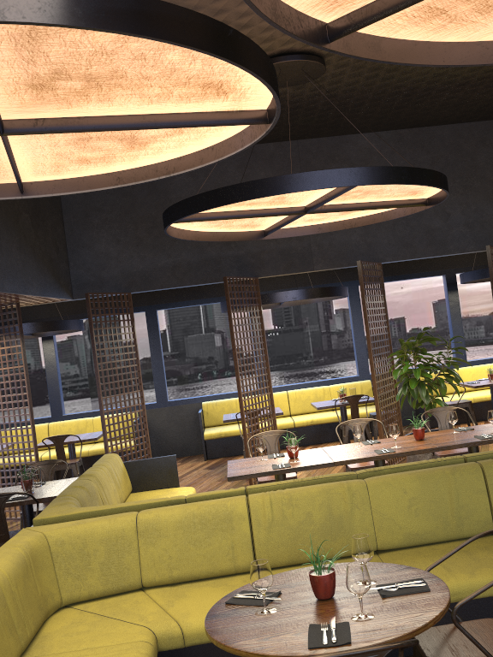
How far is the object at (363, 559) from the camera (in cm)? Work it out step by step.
Edge pixels: (363, 533), (363, 580)
True span ≈ 20.5 cm
Span in pixels = 580 - 533 = 47 px
Focal length ≈ 760 px
Depth = focal length × true span / span in pixels = 760 × 20.5 / 47 = 331.5 cm
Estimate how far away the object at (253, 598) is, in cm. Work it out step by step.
Edge pixels: (229, 598), (280, 599)
True span ≈ 22.2 cm
Span in pixels = √((280 - 229)² + (599 - 598)²) = 51 px
Depth = focal length × true span / span in pixels = 760 × 22.2 / 51 = 330.8 cm
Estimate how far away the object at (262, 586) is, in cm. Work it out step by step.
Edge pixels: (259, 559), (266, 614)
True span ≈ 22.7 cm
Span in pixels = √((266 - 259)² + (614 - 559)²) = 55 px
Depth = focal length × true span / span in pixels = 760 × 22.7 / 55 = 313.7 cm
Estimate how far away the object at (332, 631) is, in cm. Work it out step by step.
Edge pixels: (308, 634), (350, 634)
True span ≈ 15.8 cm
Span in pixels = 350 - 308 = 42 px
Depth = focal length × true span / span in pixels = 760 × 15.8 / 42 = 285.9 cm
